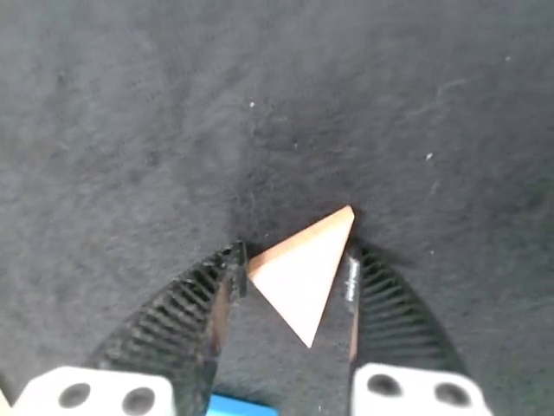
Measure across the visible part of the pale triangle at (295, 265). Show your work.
True size ≈ 2.2 cm
Edge pixels: (261, 254), (333, 278)
Size in pixels = √((333 - 261)² + (278 - 254)²) = 76 px
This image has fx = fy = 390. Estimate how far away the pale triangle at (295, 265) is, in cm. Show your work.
Depth = focal length × true size / size in pixels = 390 × 2.2 / 76 = 11.3 cm
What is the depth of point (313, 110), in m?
0.095
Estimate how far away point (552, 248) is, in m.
0.110
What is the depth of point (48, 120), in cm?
10.0
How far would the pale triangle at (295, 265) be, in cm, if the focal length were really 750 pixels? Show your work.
Depth = focal length × true size / size in pixels = 750 × 2.2 / 76 = 21.7 cm
